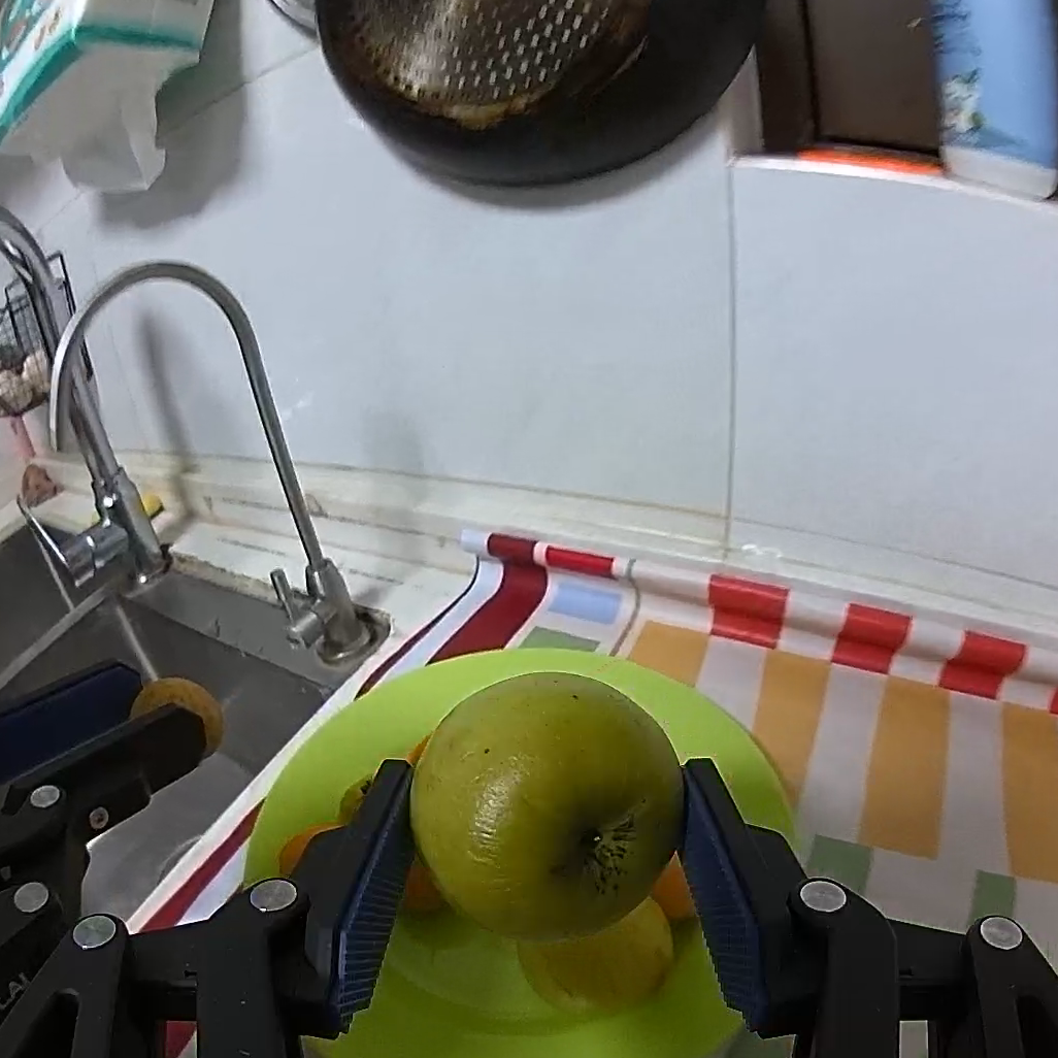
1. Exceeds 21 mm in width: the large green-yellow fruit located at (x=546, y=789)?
yes
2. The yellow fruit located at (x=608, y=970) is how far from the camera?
16.9 cm
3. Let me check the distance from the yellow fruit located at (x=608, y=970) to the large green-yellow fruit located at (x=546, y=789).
11.3 cm
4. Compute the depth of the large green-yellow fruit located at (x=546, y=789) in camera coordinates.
9.5 cm
